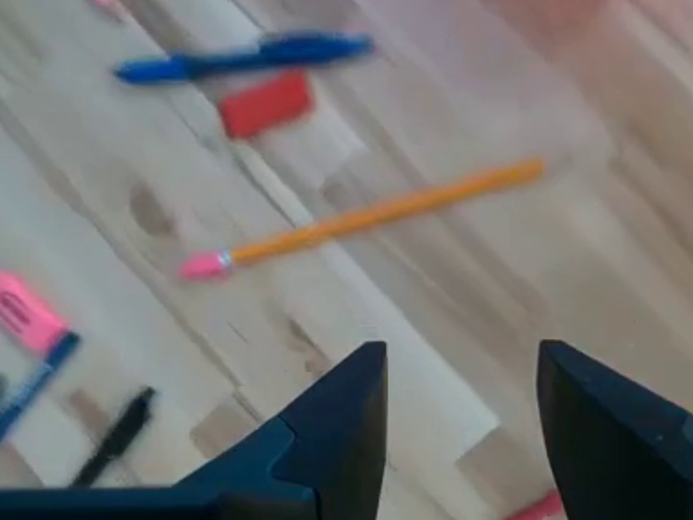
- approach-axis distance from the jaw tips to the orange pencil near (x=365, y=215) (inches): 7
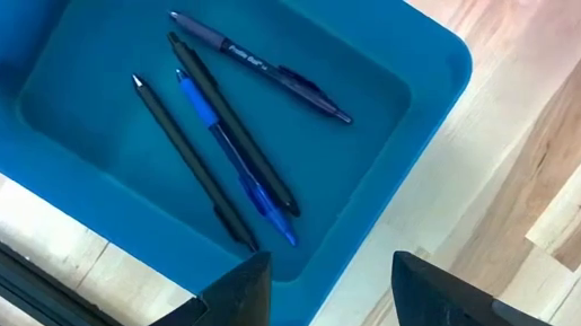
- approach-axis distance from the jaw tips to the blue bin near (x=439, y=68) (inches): 5
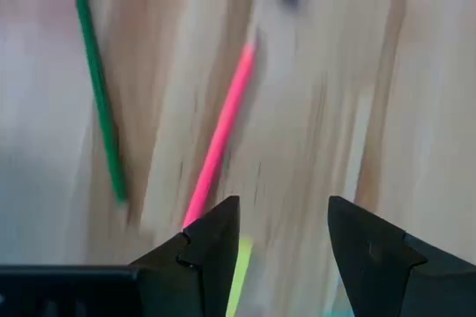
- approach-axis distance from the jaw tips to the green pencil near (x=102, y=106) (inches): 3
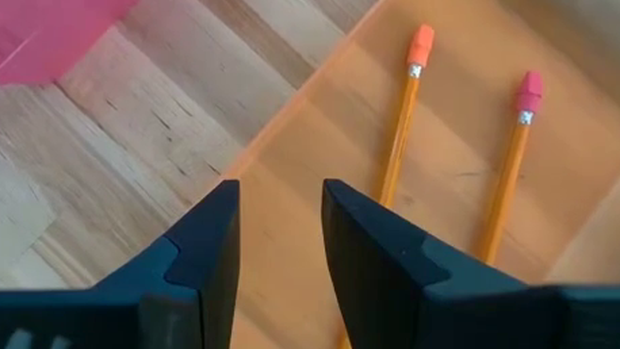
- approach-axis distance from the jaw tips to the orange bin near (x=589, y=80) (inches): 6
